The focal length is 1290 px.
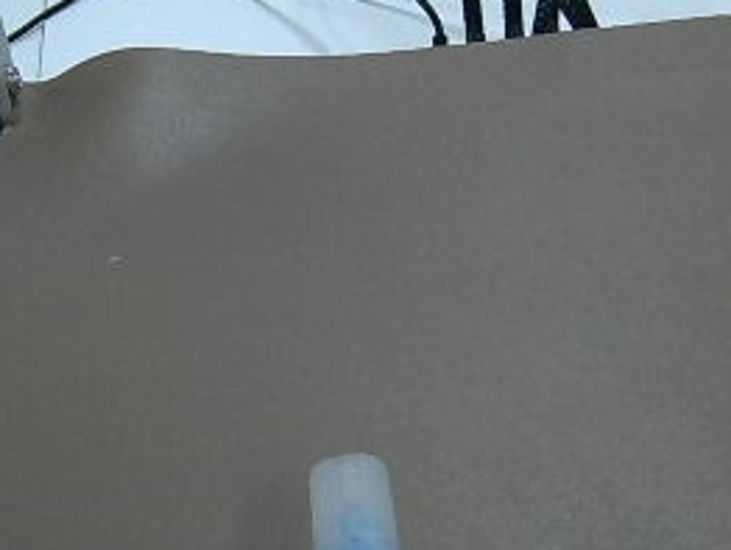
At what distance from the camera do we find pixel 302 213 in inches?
14.62

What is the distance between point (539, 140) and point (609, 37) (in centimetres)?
6.0

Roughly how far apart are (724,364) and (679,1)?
34.6 centimetres

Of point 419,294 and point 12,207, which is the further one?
point 12,207

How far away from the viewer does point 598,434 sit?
309 mm

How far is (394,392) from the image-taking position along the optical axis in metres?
0.321

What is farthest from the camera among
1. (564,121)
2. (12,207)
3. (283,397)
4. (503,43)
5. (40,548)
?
(503,43)

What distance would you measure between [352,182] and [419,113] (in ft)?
0.128

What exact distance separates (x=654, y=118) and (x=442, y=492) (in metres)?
0.157

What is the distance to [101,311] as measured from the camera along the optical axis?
1.129ft

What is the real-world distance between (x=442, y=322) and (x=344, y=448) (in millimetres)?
49

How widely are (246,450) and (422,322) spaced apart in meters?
0.061

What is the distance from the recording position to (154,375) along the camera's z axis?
327 mm

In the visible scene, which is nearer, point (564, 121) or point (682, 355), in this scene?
point (682, 355)

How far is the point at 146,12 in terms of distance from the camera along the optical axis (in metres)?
0.645

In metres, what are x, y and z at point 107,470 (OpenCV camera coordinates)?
(-0.062, 0.047, 0.305)

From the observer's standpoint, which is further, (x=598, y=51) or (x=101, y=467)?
(x=598, y=51)

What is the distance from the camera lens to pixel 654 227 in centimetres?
36.2

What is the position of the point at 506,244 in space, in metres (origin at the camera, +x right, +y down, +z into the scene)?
(0.039, -0.008, 0.359)

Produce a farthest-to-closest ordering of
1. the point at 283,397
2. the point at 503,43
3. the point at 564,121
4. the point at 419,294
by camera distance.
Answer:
the point at 503,43 > the point at 564,121 > the point at 419,294 > the point at 283,397

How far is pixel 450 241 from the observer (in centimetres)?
36.1

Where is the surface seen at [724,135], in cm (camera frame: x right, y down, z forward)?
(10.6, -4.1, 39.1)

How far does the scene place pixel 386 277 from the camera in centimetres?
35.1
